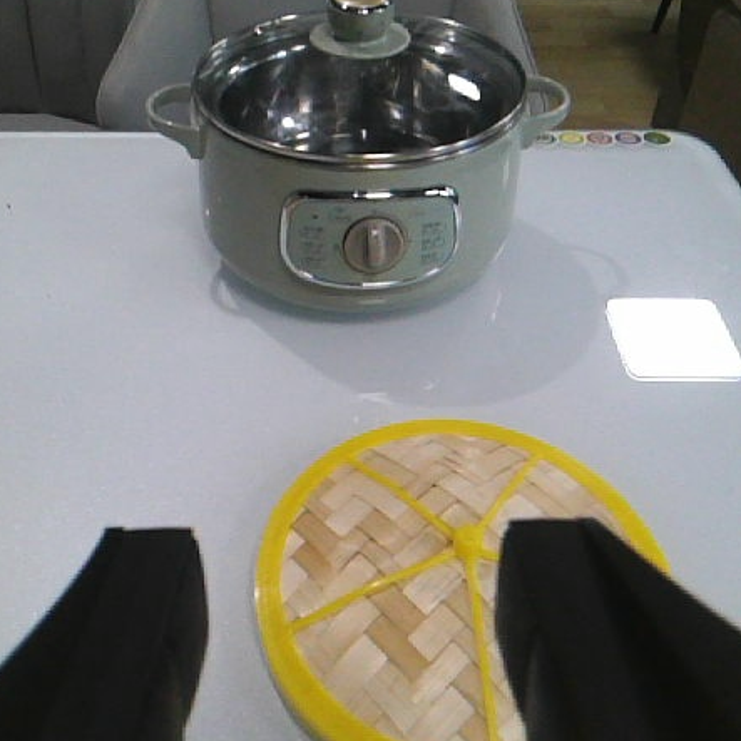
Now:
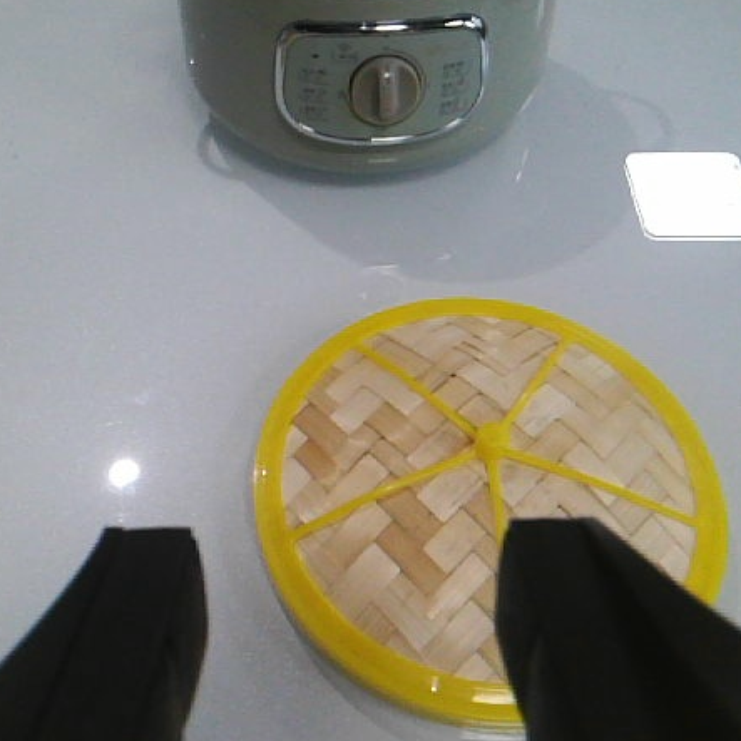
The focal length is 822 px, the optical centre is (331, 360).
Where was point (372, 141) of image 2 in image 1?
[363, 285]
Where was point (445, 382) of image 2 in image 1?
[427, 491]
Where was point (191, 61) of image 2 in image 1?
[207, 218]
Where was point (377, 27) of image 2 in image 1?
[366, 195]
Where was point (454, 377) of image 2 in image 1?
[435, 487]
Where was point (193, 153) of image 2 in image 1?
[206, 294]
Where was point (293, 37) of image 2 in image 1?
[296, 202]
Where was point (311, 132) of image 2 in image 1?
[311, 278]
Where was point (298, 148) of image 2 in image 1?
[299, 291]
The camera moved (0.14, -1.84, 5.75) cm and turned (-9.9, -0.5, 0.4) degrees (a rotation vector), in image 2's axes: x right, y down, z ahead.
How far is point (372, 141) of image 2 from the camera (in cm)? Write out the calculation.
In image 1: (363, 285)
Lens distortion: small
Corrected for the turn = (363, 285) rotated by (9.9, 0.5, -0.4) degrees = (370, 138)
Disparity in y = 138 - 141 = -3 px, too small to triangulate
Depth by eye ≈ 48.9 cm
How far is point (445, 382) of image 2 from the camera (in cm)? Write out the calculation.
In image 1: (427, 491)
Lens distortion: small
Corrected for the turn = (427, 491) rotated by (9.9, 0.5, -0.4) degrees = (433, 347)
Disparity in y = 347 - 382 = -35 px
Pixels from centre = 347 - 360 = -13 px
Depth = (focal length * move down - pixels from centre * move ahead) / disparity = (822 * (-1.84) - (-13) * 5.75) / (-35) = (-1512.48 - (-74.75)) / (-35) = -1437.73 / (-35) = 41.1 cm
